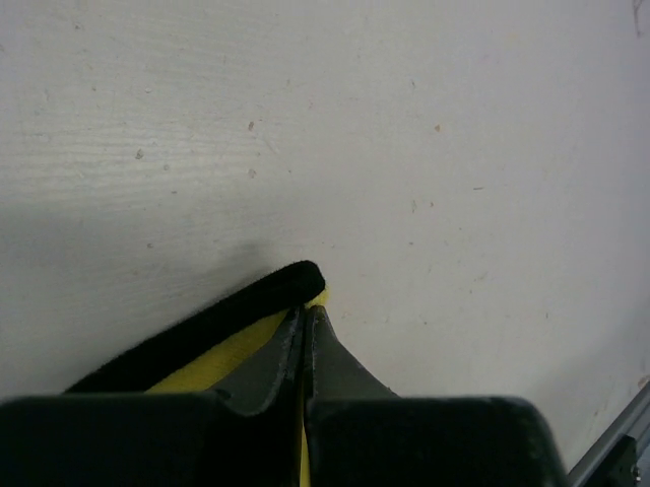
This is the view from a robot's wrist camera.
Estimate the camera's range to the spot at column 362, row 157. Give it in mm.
193 millimetres
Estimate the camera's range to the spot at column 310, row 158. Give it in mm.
175 millimetres
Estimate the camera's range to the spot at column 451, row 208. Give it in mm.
238 millimetres
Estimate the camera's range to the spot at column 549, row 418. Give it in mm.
338 millimetres
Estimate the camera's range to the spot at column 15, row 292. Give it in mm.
115 millimetres
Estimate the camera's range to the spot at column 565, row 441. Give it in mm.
360 millimetres
